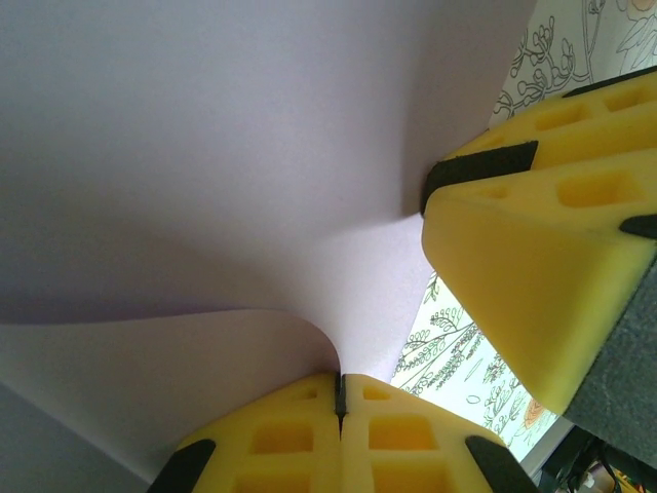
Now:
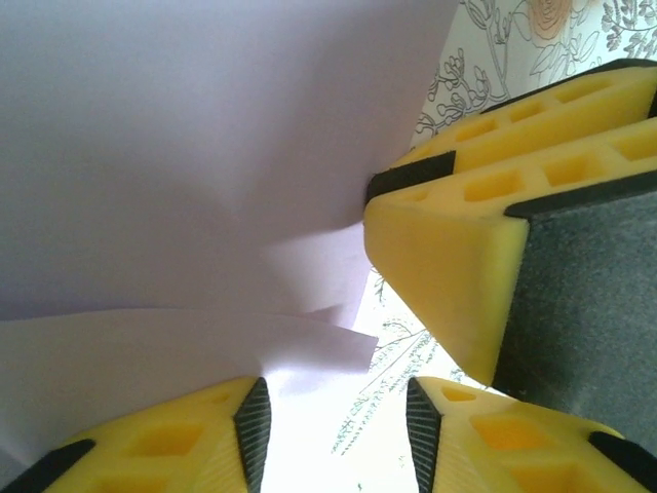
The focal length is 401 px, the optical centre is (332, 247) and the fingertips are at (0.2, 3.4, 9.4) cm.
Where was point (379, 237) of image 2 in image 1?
[444, 236]
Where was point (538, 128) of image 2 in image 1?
[643, 123]
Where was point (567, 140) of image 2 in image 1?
out of view
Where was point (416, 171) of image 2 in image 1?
[487, 161]
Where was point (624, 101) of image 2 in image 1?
out of view
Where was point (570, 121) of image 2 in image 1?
out of view
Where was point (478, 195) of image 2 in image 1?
[576, 199]
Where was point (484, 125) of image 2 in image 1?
[570, 112]
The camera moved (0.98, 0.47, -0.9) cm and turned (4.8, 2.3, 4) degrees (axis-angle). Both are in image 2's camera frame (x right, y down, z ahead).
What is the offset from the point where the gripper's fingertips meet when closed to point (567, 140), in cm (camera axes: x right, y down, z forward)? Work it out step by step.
Same point in image 1: out of view, so can't triangulate
Depth ≈ 8.5 cm
Right of the camera = (x - centre x) · depth / focal length = (567 - 332) · 8.5 / 401 = 5.0 cm
Down from the camera = (y - centre y) · depth / focal length = (140 - 247) · 8.5 / 401 = -2.3 cm
Offset = (right, down, depth) - fingertips = (5.0, -2.3, 8.5) - (0.2, 3.4, 9.4) = (4.8, -5.7, -0.9) cm
Would the fingertips close on that exact spot? no
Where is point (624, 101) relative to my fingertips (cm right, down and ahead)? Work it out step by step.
Same point in image 1: out of view, so can't triangulate
Depth ≈ 8.0 cm
Right of the camera = (x - centre x) · depth / focal length = (624 - 332) · 8.0 / 401 = 5.8 cm
Down from the camera = (y - centre y) · depth / focal length = (101 - 247) · 8.0 / 401 = -2.9 cm
Offset = (right, down, depth) - fingertips = (5.8, -2.9, 8.0) - (0.2, 3.4, 9.4) = (5.6, -6.3, -1.4) cm
Would the fingertips close on that exact spot? no
